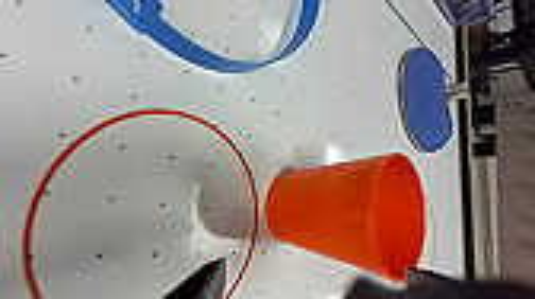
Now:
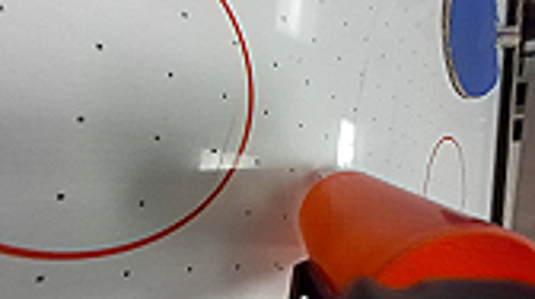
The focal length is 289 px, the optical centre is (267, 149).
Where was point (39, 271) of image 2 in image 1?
out of view
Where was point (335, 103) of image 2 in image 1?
hidden
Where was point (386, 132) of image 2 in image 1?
hidden
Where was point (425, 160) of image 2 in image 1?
hidden
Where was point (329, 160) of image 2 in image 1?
hidden
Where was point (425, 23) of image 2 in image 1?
[383, 105]
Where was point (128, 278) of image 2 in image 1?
out of view
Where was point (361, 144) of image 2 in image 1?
hidden
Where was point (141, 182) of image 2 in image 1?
hidden
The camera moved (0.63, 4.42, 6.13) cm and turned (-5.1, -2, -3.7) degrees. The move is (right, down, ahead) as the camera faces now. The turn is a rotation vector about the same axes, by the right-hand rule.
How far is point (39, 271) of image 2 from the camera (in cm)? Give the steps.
Same point in image 1: out of view, so can't triangulate
Estimated depth ≈ 8.9 cm
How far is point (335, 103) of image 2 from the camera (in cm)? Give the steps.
Same point in image 1: hidden, so can't triangulate
Estimated depth ≈ 18.1 cm
